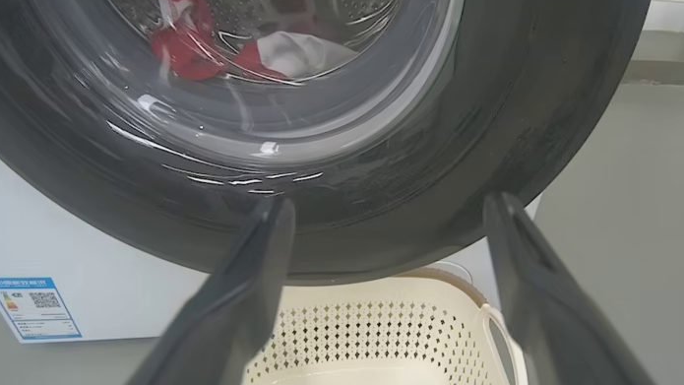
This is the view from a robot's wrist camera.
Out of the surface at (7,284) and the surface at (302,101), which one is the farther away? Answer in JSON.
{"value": "surface at (7,284)"}

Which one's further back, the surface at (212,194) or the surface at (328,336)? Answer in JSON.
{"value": "surface at (328,336)"}

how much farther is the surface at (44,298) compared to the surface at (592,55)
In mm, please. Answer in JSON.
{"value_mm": 309}

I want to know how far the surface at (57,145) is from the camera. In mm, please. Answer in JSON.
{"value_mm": 385}

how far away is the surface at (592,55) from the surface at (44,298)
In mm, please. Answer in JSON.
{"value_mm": 583}

